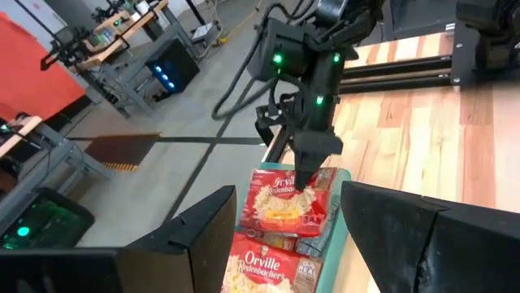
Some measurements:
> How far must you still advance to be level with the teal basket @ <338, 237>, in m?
0.199
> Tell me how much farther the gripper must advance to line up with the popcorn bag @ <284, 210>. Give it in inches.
9.9
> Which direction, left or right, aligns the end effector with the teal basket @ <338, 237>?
right
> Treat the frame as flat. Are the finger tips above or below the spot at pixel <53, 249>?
above
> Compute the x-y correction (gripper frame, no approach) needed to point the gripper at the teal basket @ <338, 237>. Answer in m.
0.093 right and 0.179 down
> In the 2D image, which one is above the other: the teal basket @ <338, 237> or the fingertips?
the fingertips
